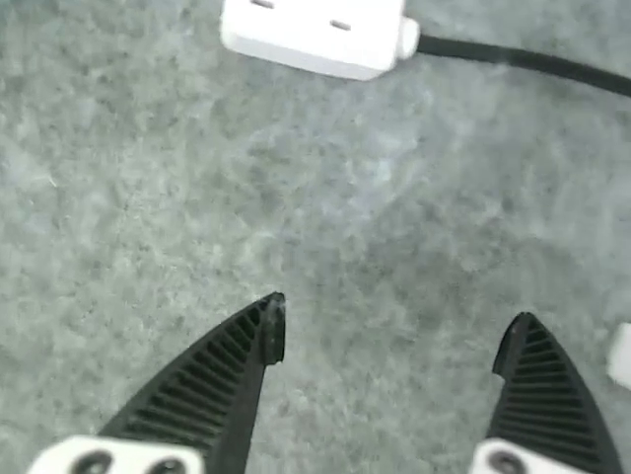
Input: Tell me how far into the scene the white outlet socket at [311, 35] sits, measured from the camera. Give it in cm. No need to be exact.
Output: About 12 cm from the camera.
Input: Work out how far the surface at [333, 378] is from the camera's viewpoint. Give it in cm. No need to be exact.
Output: Maybe 15 cm.
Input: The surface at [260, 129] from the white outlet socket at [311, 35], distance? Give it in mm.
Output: Best guess: 34 mm.
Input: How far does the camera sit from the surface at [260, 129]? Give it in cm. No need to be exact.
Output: 14 cm or so.
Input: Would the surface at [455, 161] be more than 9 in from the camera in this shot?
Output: no
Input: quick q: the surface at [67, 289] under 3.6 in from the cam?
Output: no
